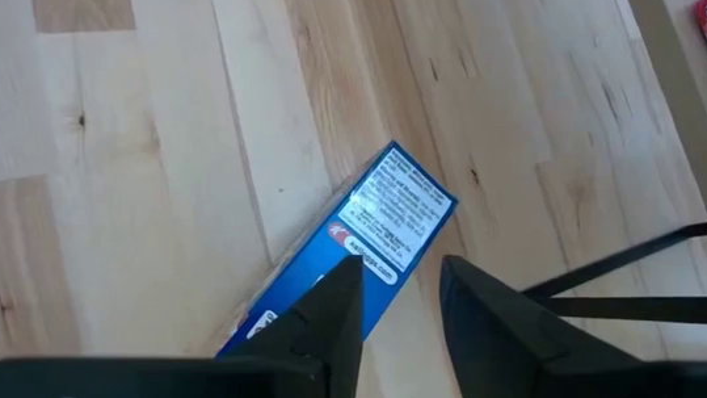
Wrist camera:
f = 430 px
How far does the point at (8, 117) lie from the point of view of this shot?
[A] 21 centimetres
[B] 33 centimetres
A

Work out how far the point at (139, 164) is from the camera's viewpoint.
[A] 6 centimetres
[B] 11 centimetres
[C] 22 centimetres
C

Not the pixel distance, the real one: how far is the point at (154, 103) from the point at (492, 380)?
[A] 22 centimetres
[B] 11 centimetres
A

